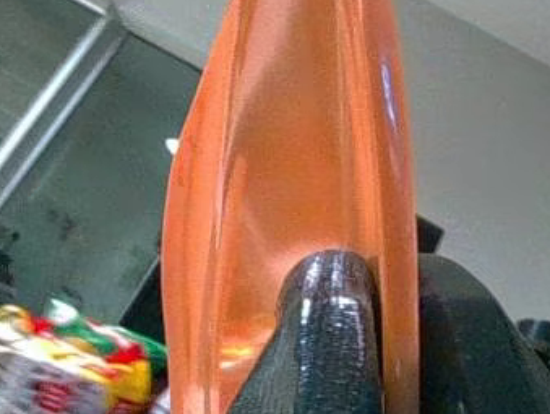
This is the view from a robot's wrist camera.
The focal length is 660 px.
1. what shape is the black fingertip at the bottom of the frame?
Long with a rounded tip
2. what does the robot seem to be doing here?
It looks like it's gripping or handling an orange object.
3. What's the distance from my viewpoint to the surface at (424, 392) (cm)? No need to be exact. Tell me briefly.
I'd say 7 centimeters.
4. Report the point-to-point distance between the upright orange plate seen at (294, 207) and the surface at (445, 268). (in cm) No need to be exact. Tell me briefly.
Estimated: 7 centimeters.
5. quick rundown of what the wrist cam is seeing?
A glossy orange object with raised edges fills the middle of the view, with a dark ridged finger up against it. At lower left there's a crumpled-looking, colorful item in red, yellow, green and white. Behind that are a dark panel with a light metallic-looking frame and a plain grey surface.
6. Camera-to-surface at (445, 268) range (cm)? No need to be exact. Tell me briefly.
Somewhere near 8 centimeters.
7. Is the surface at (401, 218) farther from the camera than the upright orange plate seen at (294, 207), or is it the other way around? Answer in a sentence.
The upright orange plate seen at (294, 207) is the farther one.
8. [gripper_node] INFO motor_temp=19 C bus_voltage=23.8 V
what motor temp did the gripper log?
19 C
